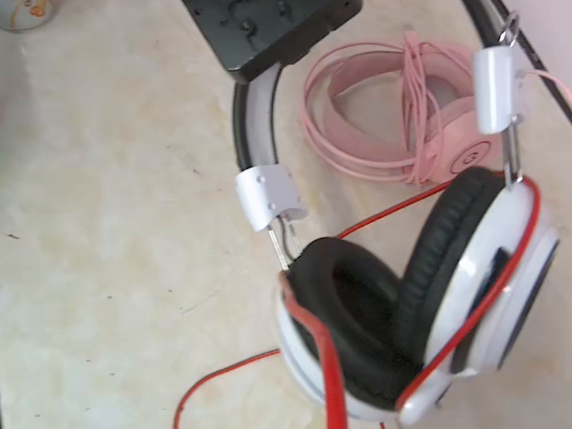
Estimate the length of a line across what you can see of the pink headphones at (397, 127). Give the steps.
Physical size ≈ 16.7 cm
Opposite edges: (379, 43), (410, 183)
Apparent size = √((410 − 379)² + (183 − 43)²) = 143 px
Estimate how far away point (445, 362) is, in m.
0.219
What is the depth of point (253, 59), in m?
0.194
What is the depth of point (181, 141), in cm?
49.5
